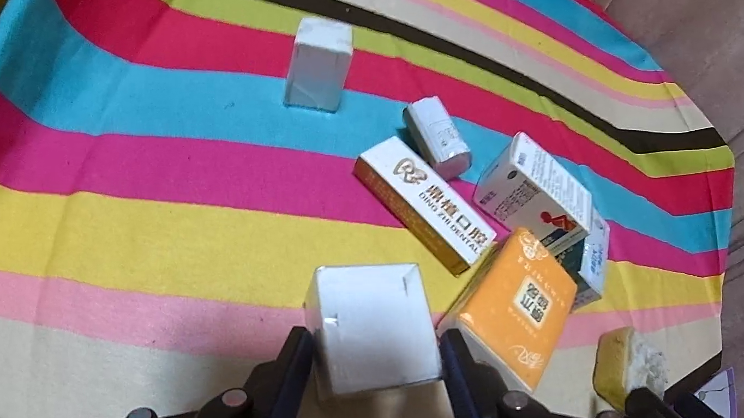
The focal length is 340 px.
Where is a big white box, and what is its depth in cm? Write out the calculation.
Location: (367, 317)
Opposite edges: (360, 266), (381, 389)
Size in the image = sqrt((381 - 360)^2 + (389 - 266)^2) = 125 px
Physical size: about 4.3 cm
Distance from the camera = focal length * physical size / size in the image = 340 * 4.3 / 125 = 11.7 cm
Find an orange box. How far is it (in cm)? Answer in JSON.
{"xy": [513, 312], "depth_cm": 13.8}
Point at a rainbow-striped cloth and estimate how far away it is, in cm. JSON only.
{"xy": [140, 216], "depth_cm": 12.6}
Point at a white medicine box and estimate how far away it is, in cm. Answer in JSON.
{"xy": [324, 44], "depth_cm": 15.6}
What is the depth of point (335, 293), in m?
0.112
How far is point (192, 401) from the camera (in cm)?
10.5
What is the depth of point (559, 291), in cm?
15.5
